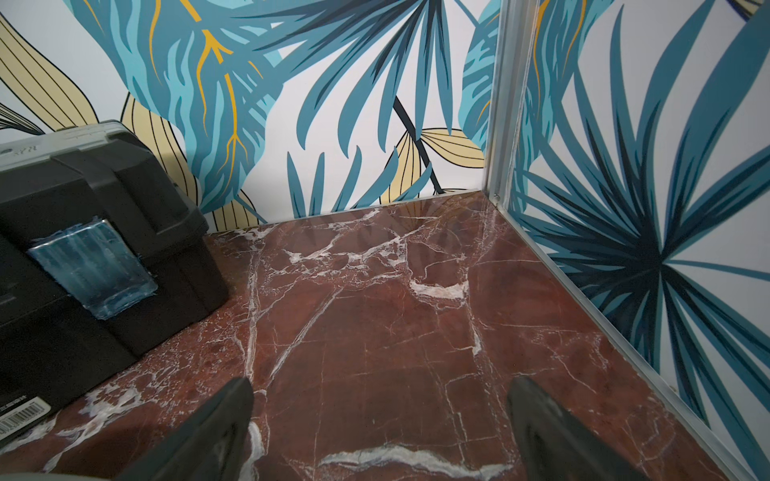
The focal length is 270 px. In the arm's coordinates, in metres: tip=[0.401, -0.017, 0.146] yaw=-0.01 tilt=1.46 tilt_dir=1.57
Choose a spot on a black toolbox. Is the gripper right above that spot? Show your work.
Black toolbox: pixel (76, 176)
Going straight down, the gripper lands: below the picture
Offset right in the picture ≈ -0.225 m
Offset up in the picture ≈ 0.140 m
Picture right, in the arm's axes = (cos(yaw), sin(yaw)) = (cos(-0.01), sin(-0.01)) = (1.000, -0.010)
Picture up, in the arm's axes = (-sin(yaw), cos(yaw)) = (0.010, 1.000)
Move = offset right × picture right + offset up × picture up = -0.225 × (1.000, -0.010) + 0.140 × (0.010, 1.000) = (-0.224, 0.142) m
Target = tip + move = (0.401, -0.017) + (-0.224, 0.142) = (0.177, 0.125) m
Length of the move = √((-0.224)² + 0.142²) = 0.265 m
Lined up (within 0.02 m)? 0.265 ≥ 0.02, so no
